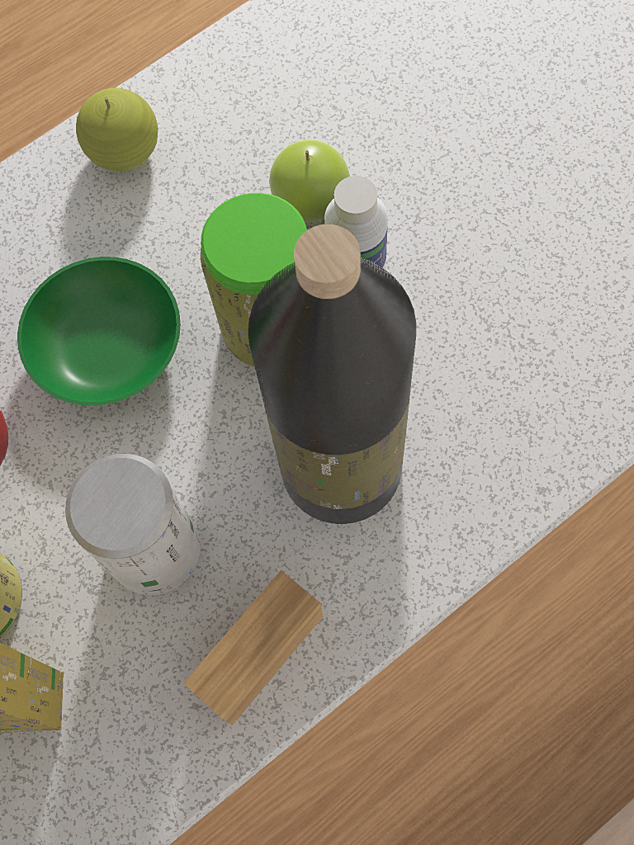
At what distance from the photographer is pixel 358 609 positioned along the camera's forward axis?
0.736m

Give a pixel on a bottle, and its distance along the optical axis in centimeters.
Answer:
(335,375), 52.6 centimeters

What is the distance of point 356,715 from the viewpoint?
1431 mm

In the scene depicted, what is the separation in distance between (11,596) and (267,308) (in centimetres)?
31.5

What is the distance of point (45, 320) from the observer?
0.807 m

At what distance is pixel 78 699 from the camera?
2.371 feet

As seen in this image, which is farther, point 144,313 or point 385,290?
point 144,313

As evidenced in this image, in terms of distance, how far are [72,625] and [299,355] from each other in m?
0.322

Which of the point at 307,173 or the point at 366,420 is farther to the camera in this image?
the point at 307,173

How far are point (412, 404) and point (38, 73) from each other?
130.7cm

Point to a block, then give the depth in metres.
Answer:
(255,648), 0.677 metres

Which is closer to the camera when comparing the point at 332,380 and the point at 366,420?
the point at 332,380

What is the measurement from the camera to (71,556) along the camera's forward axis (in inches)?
29.83

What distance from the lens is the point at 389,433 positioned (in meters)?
0.615

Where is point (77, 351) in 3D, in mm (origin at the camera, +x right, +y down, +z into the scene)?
(-182, -54, 809)

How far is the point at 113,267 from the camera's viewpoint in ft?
2.656

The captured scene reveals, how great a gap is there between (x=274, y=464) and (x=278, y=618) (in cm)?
13.3

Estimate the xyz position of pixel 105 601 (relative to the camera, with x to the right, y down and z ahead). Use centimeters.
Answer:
(-14.8, 12.6, 74.5)

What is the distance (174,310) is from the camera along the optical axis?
2.586ft
